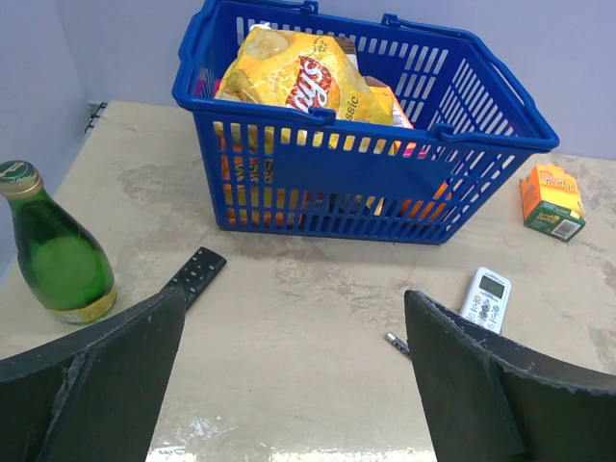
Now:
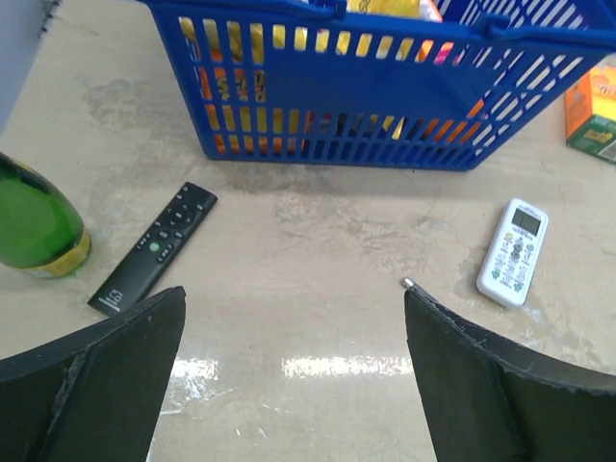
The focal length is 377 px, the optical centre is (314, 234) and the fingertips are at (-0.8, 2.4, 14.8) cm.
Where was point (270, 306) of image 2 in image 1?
[269, 354]
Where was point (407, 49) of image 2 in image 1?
[382, 146]
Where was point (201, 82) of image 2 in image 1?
[222, 166]
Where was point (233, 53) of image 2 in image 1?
[250, 146]
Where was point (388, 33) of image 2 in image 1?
[367, 135]
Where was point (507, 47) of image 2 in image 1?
[456, 146]
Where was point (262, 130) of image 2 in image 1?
[267, 206]
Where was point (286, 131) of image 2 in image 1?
[287, 207]
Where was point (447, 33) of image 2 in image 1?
[410, 135]
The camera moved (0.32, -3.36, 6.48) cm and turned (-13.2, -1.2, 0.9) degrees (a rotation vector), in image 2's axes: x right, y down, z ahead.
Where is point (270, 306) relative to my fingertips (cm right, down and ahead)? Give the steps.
Match in image 1: (269, 354)
Lens distortion: small
With the camera's turn undone = (269, 354) rotated by (13.2, 1.2, -0.9) degrees = (280, 264)
Shift in y = 264 - 306 = -42 px
Pixels from centre = 264 - 234 = 30 px
Depth = (focal length * move down - pixels from centre * move ahead) / shift = (377 * (-3.36) - 30 * 6.48) / (-42) = (-1266.72 - 194.4) / (-42) = -1461.12 / (-42) = 34.8 cm
Right of the camera = (x - centre x) * depth / focal length = (270 - 314) * 34.8 / 377 = -4.1 cm
Down from the camera = (y - centre y) * depth / focal length = (306 - 234) * 34.8 / 377 = 6.6 cm
From the fingertips = (right, down, depth) - fingertips = (-4.1, 6.6, 34.8) - (-0.8, 2.4, 14.8) = (-3.3, 4.2, 20.0) cm
Would closing now pinch that exact spot? no
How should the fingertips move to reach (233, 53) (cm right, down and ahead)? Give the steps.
Match in image 1: (250, 146)
Lens distortion: small
With the camera's turn undone = (250, 146) rotated by (13.2, 1.2, -0.9) degrees = (251, 49)
Shift in x = 251 - 233 = 18 px
Pixels from centre = 251 - 314 = -63 px
Depth = (focal length * move right - pixels from centre * move ahead) / shift = (377 * 0.32 - (-63) * 6.48) / 18 = (120.64 - (-408.24)) / 18 = 528.88 / 18 = 29.4 cm
Right of the camera = (x - centre x) * depth / focal length = (233 - 314) * 29.4 / 377 = -6.3 cm
Down from the camera = (y - centre y) * depth / focal length = (53 - 234) * 29.4 / 377 = -14.1 cm
From the fingertips = (right, down, depth) - fingertips = (-6.3, -14.1, 29.4) - (-0.8, 2.4, 14.8) = (-5.5, -16.5, 14.6) cm
Would closing now pinch that exact spot? no
